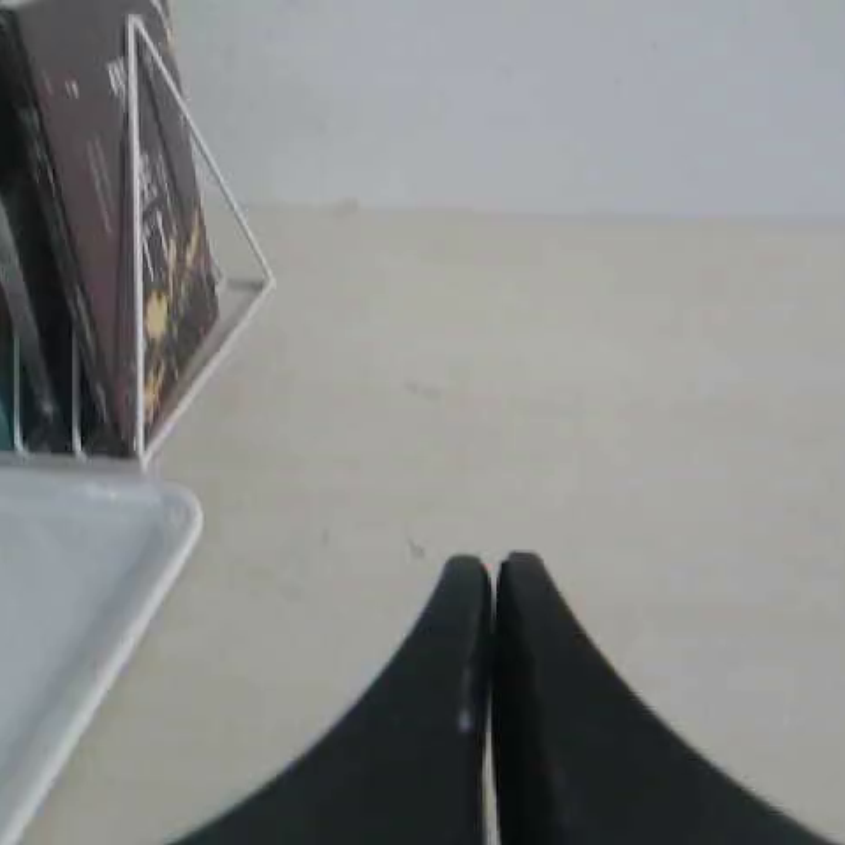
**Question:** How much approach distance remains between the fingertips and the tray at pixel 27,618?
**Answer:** 198 millimeters.

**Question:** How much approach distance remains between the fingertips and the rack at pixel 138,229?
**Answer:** 314 millimeters.

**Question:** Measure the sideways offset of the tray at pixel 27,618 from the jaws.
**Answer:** 186 millimeters left.

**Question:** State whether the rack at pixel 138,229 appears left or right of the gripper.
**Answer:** Left.

